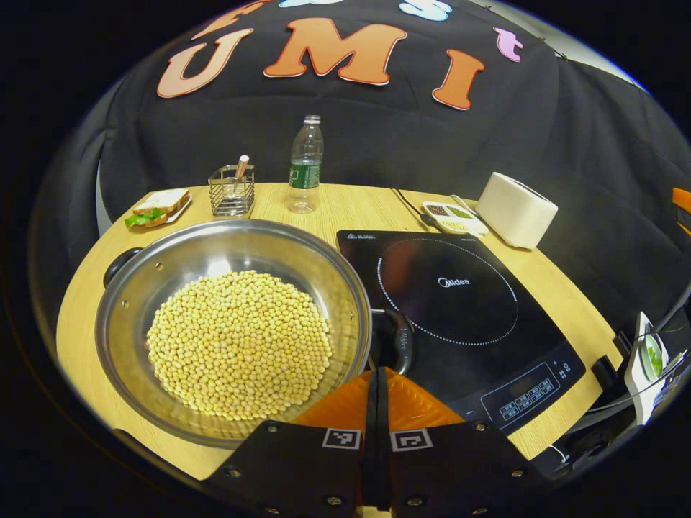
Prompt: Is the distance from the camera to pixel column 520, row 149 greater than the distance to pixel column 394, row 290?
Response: yes

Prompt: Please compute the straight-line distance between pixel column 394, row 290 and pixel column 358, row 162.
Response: approx. 55.0 cm

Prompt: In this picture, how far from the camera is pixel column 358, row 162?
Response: approx. 64.1 cm

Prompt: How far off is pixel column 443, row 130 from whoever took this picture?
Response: approx. 57.8 cm

